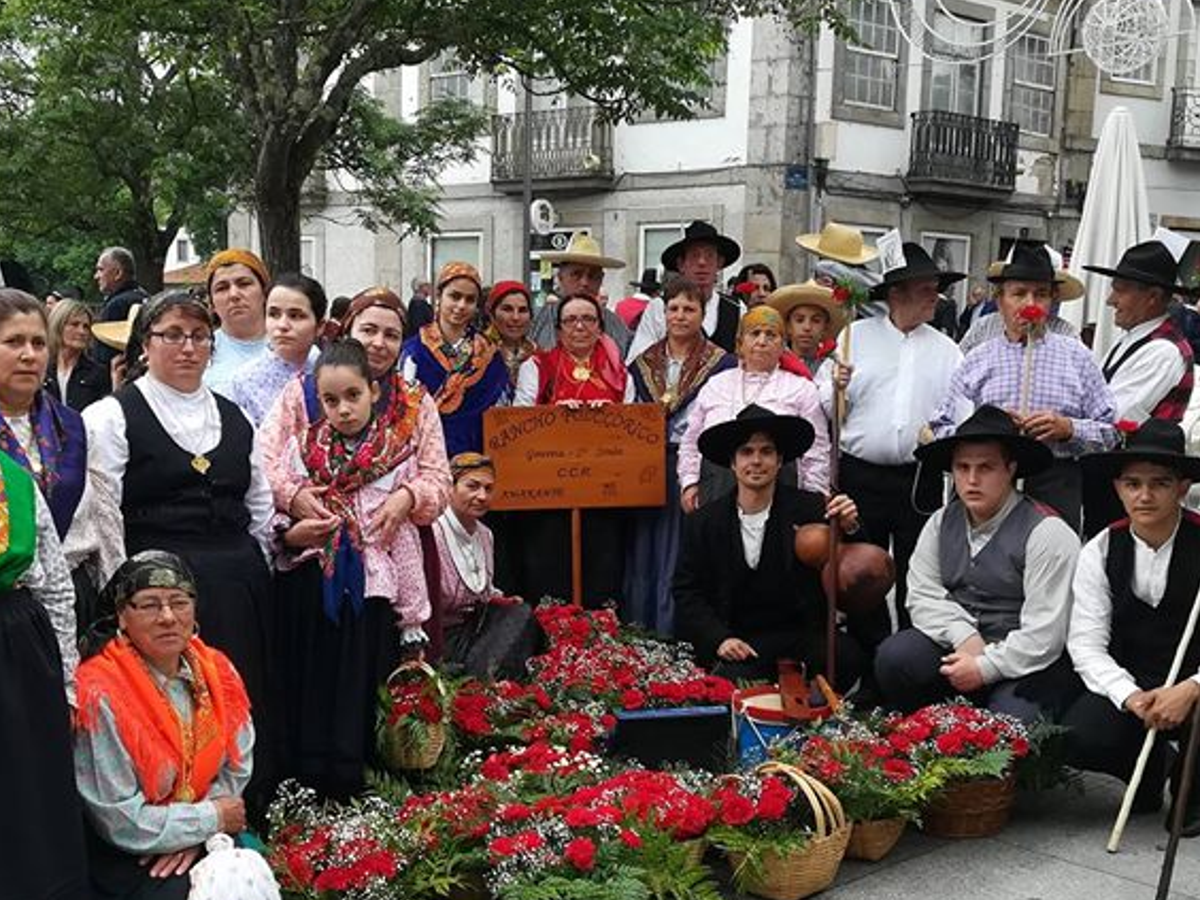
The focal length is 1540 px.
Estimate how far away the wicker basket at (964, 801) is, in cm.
537.9
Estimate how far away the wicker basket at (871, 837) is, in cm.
514.1
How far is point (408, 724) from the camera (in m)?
5.391
